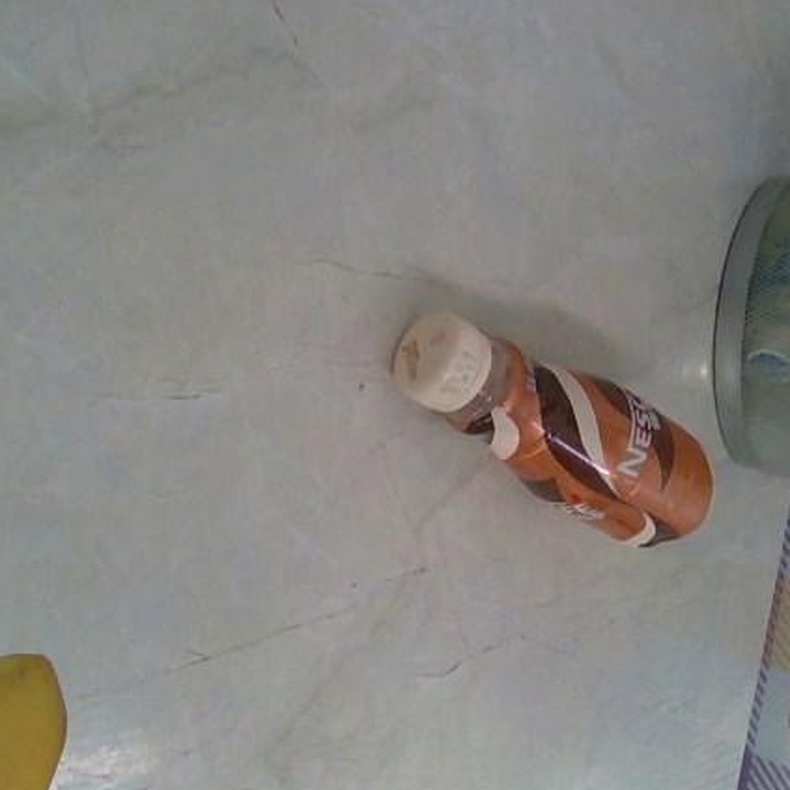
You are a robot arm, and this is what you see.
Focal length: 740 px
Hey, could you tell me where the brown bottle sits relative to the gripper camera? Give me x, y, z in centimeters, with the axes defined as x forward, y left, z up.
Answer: (27.3, -5.8, -0.8)
